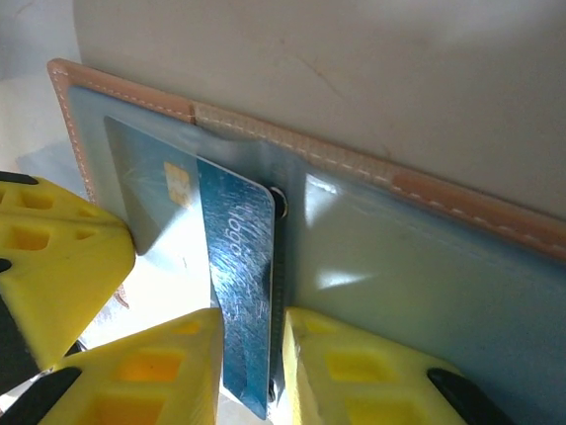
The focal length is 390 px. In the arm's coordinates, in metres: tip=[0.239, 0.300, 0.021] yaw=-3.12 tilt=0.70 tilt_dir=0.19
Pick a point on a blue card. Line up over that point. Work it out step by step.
Blue card: pixel (241, 248)
Where the gripper would land: (256, 323)
Offset right in the picture ≈ -0.005 m
Offset up in the picture ≈ 0.021 m
Picture right, in the arm's axes = (cos(yaw), sin(yaw)) = (cos(-3.12), sin(-3.12)) = (-1.000, -0.022)
Picture up, in the arm's axes = (-sin(yaw), cos(yaw)) = (0.022, -1.000)
Move = offset right × picture right + offset up × picture up = -0.005 × (-1.000, -0.022) + 0.021 × (0.022, -1.000) = (0.005, -0.021) m
New position = tip + move = (0.239, 0.300) + (0.005, -0.021) = (0.244, 0.279) m
Distance to move = √(0.005² + (-0.021)²) = 0.022 m
Lined up before the move (within 0.02 m)? 0.022 ≥ 0.02, so no
